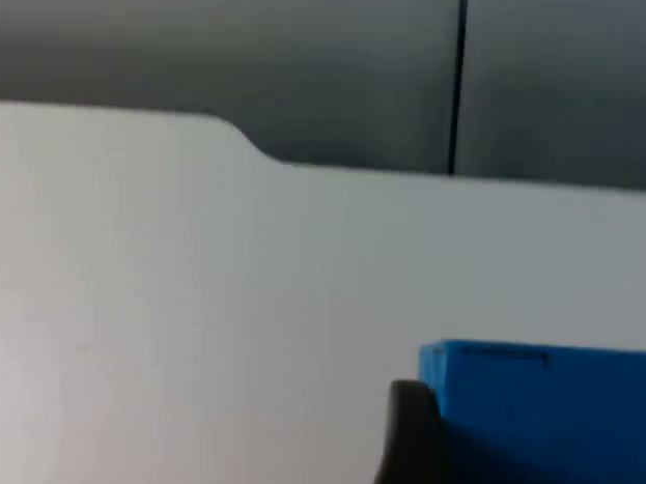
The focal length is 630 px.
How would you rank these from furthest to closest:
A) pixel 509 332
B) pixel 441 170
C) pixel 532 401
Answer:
1. pixel 441 170
2. pixel 509 332
3. pixel 532 401

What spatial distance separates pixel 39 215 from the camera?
0.433 meters

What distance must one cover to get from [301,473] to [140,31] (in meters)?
0.320

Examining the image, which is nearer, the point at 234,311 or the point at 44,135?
the point at 234,311

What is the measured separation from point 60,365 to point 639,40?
0.390 meters

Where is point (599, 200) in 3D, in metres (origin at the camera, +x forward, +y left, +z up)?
(0.382, -0.165, 0.025)

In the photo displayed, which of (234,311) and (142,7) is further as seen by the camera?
(142,7)

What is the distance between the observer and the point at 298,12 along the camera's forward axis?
406mm

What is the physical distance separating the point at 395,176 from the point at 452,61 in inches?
3.25

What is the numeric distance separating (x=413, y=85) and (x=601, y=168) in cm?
15.6

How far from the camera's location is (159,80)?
1.646 feet

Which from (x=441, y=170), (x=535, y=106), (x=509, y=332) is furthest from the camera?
(x=441, y=170)

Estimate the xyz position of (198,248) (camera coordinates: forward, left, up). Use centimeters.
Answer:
(40.7, 8.0, -0.4)

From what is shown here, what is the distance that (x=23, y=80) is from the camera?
1.792 ft

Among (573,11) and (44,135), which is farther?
(44,135)

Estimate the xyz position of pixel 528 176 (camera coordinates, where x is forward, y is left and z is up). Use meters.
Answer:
(0.495, -0.160, 0.051)

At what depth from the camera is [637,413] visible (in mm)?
100

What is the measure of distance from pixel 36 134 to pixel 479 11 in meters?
0.315

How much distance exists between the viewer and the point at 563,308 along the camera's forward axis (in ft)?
1.179

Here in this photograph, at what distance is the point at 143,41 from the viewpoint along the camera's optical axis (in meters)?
0.466

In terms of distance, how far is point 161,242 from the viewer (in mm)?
412

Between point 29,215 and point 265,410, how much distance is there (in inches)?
8.51

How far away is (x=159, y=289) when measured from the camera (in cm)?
39.9
